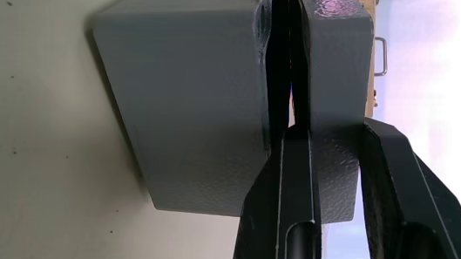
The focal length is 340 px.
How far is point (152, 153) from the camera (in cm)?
10.0
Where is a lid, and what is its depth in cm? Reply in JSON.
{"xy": [327, 41], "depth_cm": 7.9}
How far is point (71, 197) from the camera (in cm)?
8.2
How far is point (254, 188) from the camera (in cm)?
7.0
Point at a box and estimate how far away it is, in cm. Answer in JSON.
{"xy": [192, 76], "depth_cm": 8.5}
